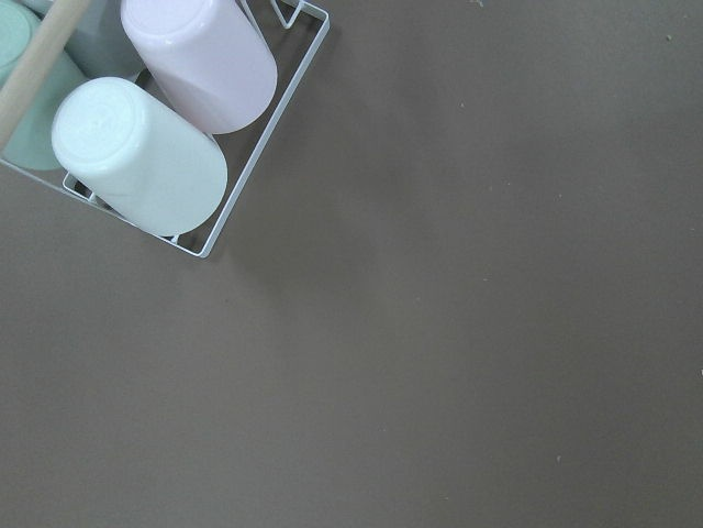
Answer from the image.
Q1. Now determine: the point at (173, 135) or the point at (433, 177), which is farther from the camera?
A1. The point at (433, 177)

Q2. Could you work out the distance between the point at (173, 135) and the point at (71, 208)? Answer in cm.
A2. 19.7 cm

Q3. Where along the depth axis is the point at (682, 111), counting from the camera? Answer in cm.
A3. 41.7 cm

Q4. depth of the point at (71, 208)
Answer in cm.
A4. 42.8 cm

